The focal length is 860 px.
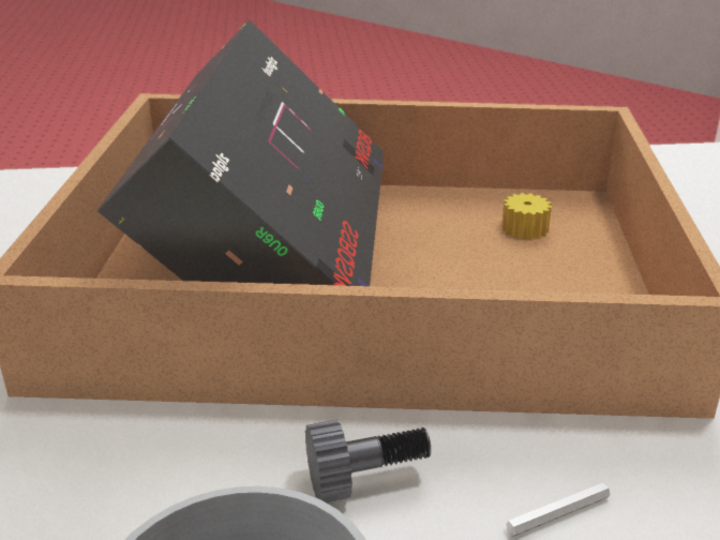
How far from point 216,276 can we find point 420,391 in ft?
0.43

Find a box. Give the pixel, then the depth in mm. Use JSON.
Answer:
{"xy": [254, 178], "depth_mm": 487}

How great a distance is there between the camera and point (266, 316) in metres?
0.46

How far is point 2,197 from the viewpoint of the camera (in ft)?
2.38

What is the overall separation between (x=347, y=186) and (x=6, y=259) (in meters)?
0.22

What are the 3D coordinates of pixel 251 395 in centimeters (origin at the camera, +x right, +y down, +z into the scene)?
(-6.1, 7.1, 49.0)

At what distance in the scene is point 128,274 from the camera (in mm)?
611

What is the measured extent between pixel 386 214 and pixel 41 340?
11.73 inches

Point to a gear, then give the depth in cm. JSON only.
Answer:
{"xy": [526, 216], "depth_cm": 64.4}

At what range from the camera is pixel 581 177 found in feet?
2.37

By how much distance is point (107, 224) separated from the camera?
24.66 inches

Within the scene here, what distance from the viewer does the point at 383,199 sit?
2.339 feet

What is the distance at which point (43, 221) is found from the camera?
0.52 meters

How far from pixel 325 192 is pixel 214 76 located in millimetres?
97

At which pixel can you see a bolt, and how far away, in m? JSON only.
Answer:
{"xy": [356, 455], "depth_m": 0.420}

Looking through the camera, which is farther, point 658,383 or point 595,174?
point 595,174

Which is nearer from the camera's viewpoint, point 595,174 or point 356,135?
point 356,135

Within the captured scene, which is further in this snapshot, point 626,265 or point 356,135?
point 356,135

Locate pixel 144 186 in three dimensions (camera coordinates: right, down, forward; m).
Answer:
(-0.113, -0.044, 0.459)

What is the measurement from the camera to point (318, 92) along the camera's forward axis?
2.161ft
